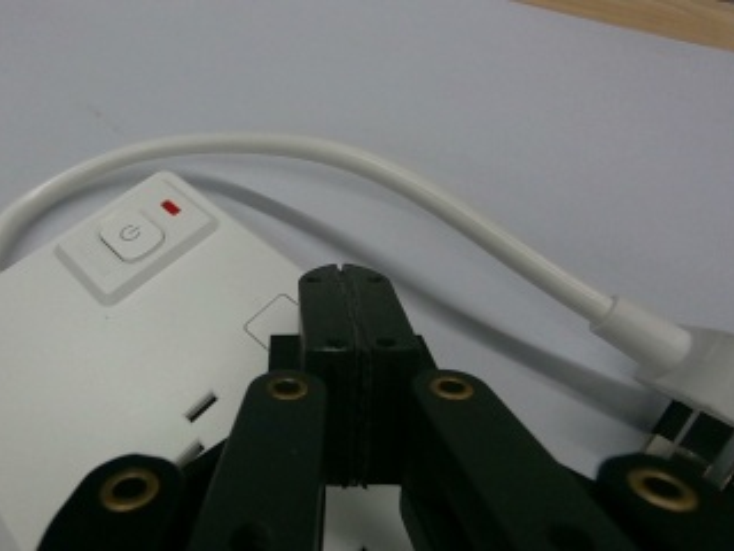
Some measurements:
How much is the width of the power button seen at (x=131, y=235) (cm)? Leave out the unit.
1.3

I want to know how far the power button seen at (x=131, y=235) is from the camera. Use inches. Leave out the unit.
5.3

